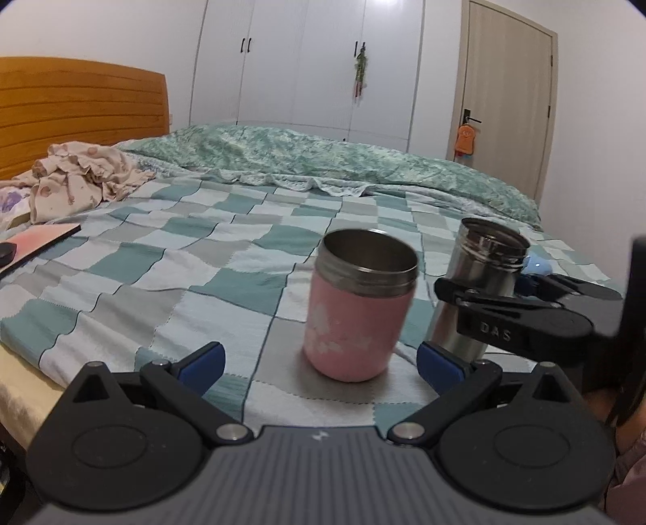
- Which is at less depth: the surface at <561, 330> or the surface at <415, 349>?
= surface at <561, 330>
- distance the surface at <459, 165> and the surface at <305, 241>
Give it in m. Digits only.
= 0.926
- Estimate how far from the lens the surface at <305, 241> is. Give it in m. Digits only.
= 0.530
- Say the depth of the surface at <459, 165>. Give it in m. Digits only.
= 1.118
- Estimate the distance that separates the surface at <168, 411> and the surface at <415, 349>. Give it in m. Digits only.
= 0.259
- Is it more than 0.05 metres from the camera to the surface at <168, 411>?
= Yes
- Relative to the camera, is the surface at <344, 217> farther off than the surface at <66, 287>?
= Yes
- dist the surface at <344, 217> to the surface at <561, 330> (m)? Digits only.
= 0.592
